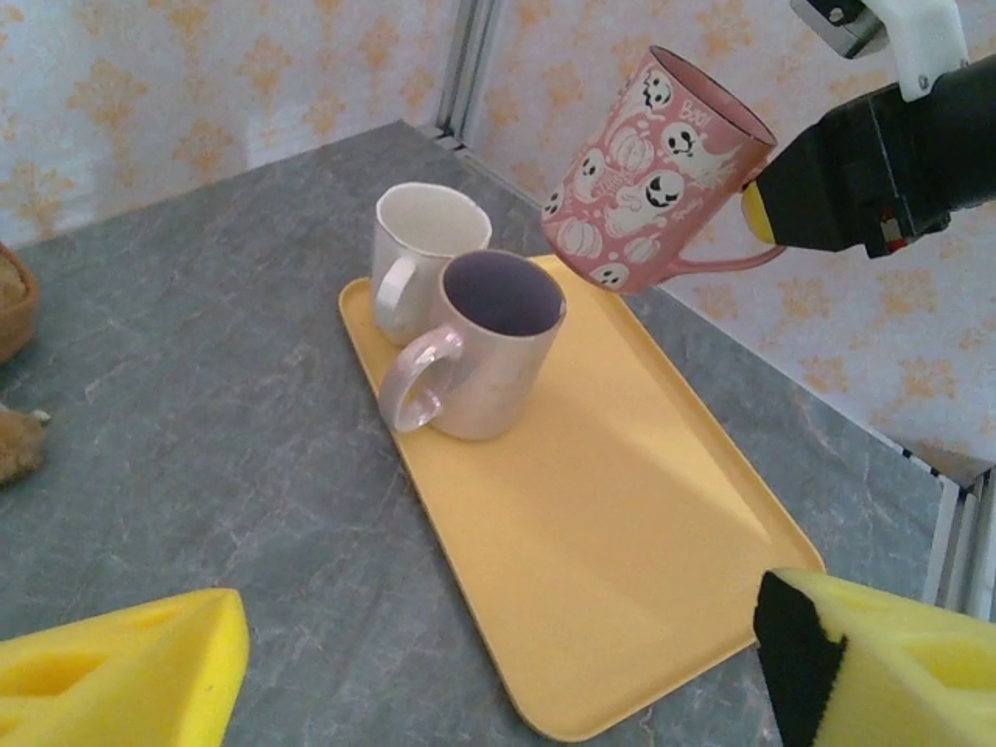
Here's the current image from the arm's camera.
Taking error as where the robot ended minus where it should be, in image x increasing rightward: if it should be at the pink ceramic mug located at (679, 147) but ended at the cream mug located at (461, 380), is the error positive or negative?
negative
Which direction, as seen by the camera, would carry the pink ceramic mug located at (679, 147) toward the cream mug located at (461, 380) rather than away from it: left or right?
left
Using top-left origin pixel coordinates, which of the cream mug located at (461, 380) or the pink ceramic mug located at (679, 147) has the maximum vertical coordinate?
the cream mug
